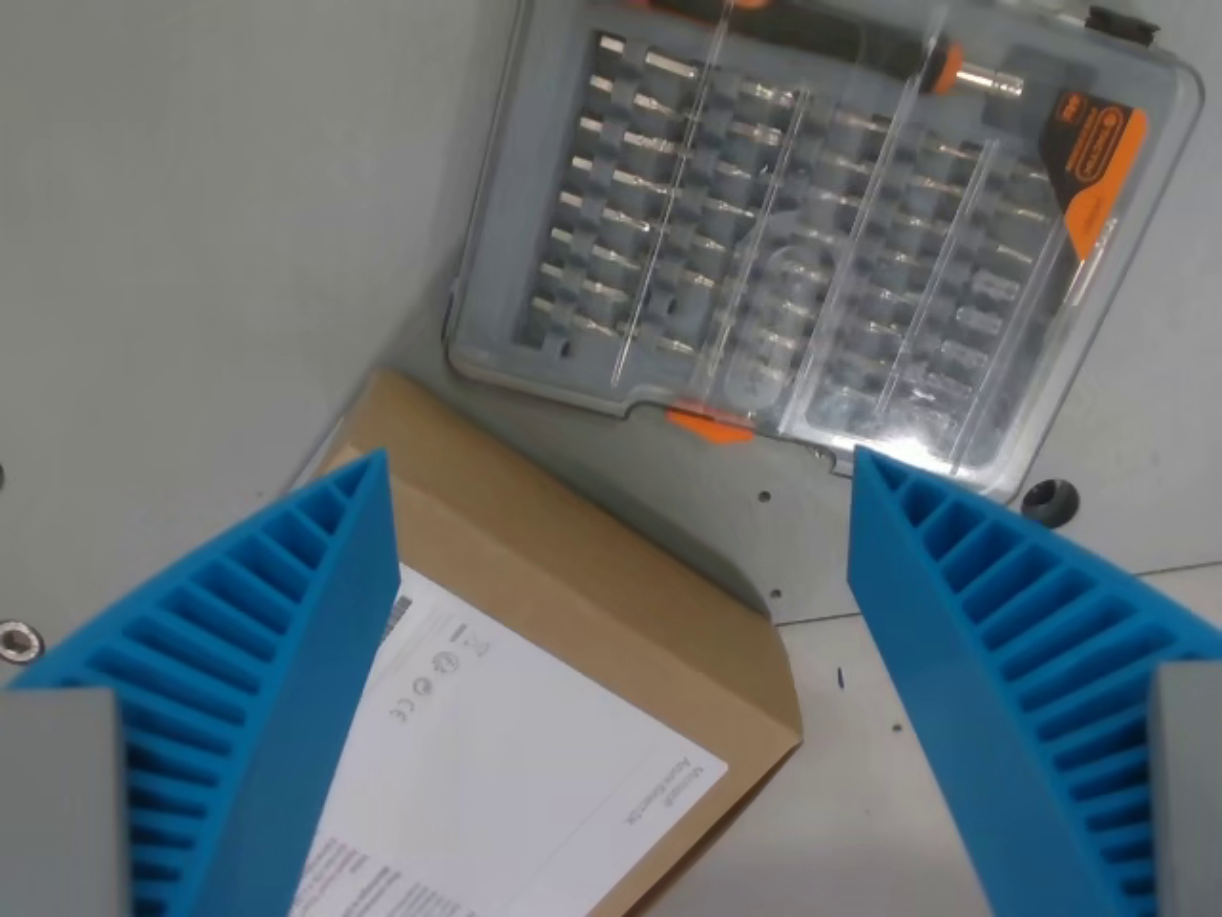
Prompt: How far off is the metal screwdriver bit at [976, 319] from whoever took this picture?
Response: around 31.8 cm

